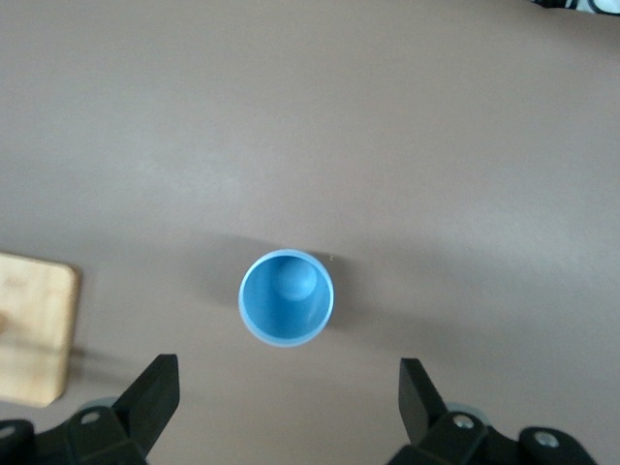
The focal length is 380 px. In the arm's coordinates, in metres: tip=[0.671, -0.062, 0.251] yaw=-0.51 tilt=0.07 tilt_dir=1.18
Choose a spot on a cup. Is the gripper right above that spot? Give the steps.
Cup: at (287, 288)
Going straight down, the gripper lands at: (306, 289)
Error right in the picture ≈ -0.022 m
Error up in the picture ≈ 0.002 m
Picture right, in the arm's axes = (cos(yaw), sin(yaw)) = (cos(-0.51), sin(-0.51)) = (0.873, -0.488)
Picture up, in the arm's axes = (-sin(yaw), cos(yaw)) = (0.488, 0.873)
Move = error right · picture right + error up · picture up = -0.022 · (0.873, -0.488) + 0.002 · (0.488, 0.873) = (-0.018, 0.012) m
New position = tip + move = (0.671, -0.062) + (-0.018, 0.012) = (0.653, -0.050) m
Distance to move = √((-0.018)² + 0.012²) = 0.022 m
Lined up (within 0.02 m)? 0.022 ≥ 0.02, so no
